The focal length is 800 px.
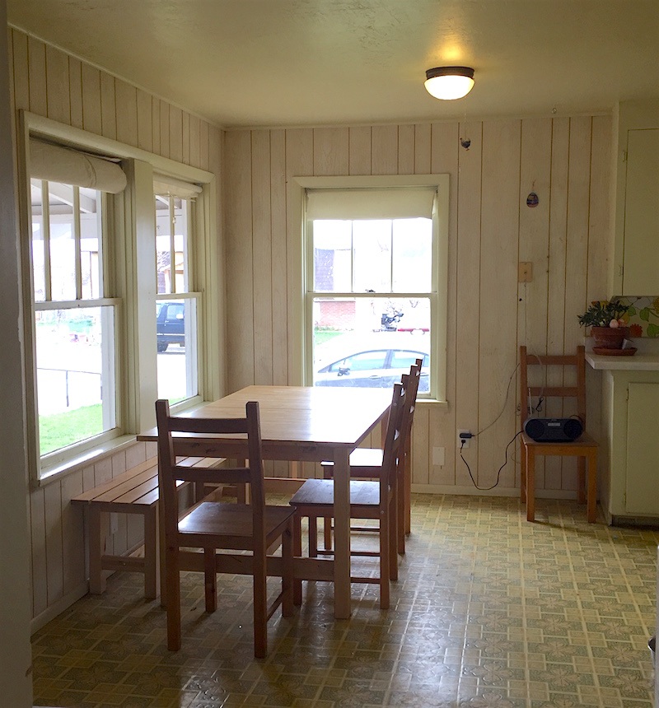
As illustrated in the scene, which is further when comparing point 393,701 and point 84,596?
point 84,596

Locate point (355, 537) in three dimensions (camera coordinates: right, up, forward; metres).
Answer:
(0.15, -1.04, 4.51)

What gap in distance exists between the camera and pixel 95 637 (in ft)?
10.7

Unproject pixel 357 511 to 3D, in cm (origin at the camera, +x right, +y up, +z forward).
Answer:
(12, -70, 352)

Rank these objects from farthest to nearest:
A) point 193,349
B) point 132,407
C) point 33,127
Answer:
point 193,349 → point 132,407 → point 33,127

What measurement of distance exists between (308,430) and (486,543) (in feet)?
4.96

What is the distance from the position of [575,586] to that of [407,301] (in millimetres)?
2371

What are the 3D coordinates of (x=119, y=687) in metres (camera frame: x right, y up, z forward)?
(-0.74, -1.18, 2.82)

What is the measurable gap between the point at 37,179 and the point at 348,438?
1777mm

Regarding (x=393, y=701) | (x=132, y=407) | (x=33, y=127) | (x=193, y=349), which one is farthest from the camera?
(x=193, y=349)

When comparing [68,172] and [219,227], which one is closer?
[68,172]

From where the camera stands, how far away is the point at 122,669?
9.71 feet

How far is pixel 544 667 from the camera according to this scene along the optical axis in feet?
9.68

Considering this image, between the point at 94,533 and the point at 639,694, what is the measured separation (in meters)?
2.36

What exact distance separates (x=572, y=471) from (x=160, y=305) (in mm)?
2897

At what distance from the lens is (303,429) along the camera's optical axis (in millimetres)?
3512

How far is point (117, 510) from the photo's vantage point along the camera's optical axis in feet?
11.7

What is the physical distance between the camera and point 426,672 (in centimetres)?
291

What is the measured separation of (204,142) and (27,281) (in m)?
2.29

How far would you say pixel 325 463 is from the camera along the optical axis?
163 inches

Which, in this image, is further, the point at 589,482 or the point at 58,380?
the point at 589,482

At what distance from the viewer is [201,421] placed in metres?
2.89

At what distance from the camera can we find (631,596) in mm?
3629
